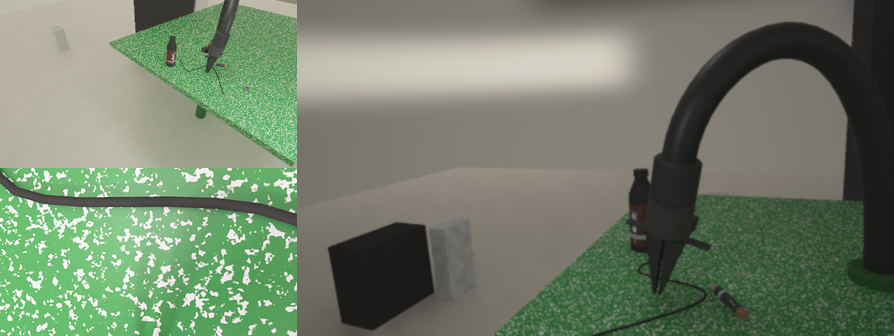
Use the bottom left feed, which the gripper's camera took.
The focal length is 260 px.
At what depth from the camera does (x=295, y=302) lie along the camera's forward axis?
9.6 centimetres

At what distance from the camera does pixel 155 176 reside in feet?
0.34

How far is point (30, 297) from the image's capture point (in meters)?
0.12

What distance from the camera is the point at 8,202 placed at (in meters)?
0.11

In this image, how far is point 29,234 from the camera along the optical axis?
11.3cm

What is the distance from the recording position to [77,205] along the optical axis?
105 mm

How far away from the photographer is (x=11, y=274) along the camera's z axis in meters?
0.12

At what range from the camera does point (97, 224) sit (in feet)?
0.35

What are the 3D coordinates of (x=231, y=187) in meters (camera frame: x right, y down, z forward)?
(0.030, -0.024, 0.098)

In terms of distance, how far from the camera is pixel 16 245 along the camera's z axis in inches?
4.52
